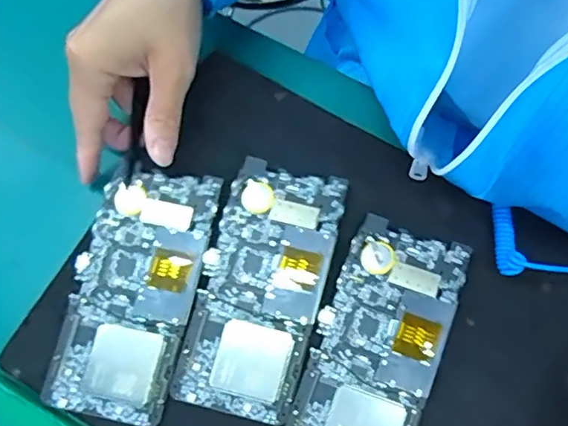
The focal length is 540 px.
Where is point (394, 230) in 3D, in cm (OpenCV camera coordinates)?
(7.0, 1.1, 33.8)

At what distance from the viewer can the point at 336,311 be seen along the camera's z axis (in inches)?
12.84

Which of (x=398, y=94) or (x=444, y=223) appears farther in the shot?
(x=444, y=223)

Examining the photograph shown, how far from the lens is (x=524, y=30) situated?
247mm

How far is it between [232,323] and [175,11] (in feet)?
0.607

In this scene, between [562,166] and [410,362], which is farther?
[410,362]

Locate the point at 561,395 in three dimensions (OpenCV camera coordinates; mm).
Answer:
(162, 107, 294)

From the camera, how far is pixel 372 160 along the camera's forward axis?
375 millimetres

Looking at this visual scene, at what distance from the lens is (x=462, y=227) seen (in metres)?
0.339

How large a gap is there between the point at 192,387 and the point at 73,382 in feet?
0.233

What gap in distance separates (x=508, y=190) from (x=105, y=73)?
9.50 inches

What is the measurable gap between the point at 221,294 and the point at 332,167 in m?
0.114

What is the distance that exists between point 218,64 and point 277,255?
0.144 metres

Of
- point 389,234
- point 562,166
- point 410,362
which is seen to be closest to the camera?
point 562,166

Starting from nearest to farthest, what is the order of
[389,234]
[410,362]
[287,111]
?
[410,362] < [389,234] < [287,111]

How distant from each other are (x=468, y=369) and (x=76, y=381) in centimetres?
23.5

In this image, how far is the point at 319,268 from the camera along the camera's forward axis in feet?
1.090

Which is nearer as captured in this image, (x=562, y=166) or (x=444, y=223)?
(x=562, y=166)

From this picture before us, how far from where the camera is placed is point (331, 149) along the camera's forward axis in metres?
0.377

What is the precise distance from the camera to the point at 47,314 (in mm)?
350

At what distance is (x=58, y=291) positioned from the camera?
0.353 meters

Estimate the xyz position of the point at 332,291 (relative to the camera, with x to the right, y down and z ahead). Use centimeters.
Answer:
(3.0, 4.8, 32.9)

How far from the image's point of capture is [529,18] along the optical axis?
0.799 ft
